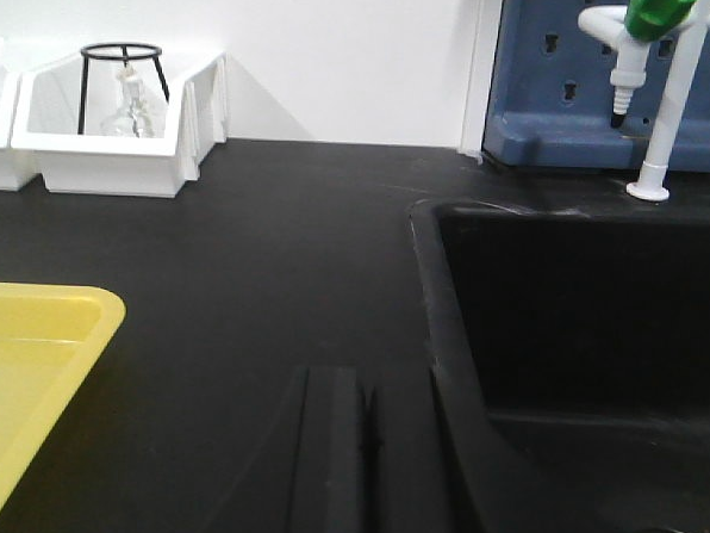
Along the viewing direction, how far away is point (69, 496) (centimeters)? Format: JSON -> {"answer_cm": 28.6}
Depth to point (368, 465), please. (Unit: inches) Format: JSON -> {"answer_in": 3.5}
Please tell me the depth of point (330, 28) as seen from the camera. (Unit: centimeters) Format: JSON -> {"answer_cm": 71.5}
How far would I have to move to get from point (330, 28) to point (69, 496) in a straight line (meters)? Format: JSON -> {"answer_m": 0.596}
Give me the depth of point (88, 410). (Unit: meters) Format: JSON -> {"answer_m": 0.336}
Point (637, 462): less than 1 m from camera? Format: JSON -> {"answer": true}
